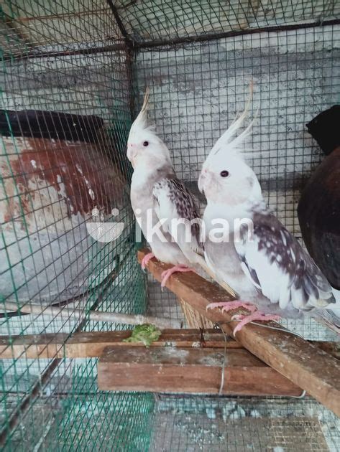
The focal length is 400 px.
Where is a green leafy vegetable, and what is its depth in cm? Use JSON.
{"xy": [144, 334], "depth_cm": 46.1}
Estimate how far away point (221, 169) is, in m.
0.502
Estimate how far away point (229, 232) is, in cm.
50.6
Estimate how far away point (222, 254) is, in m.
0.509
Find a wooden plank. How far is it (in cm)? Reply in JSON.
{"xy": [188, 371], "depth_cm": 41.8}
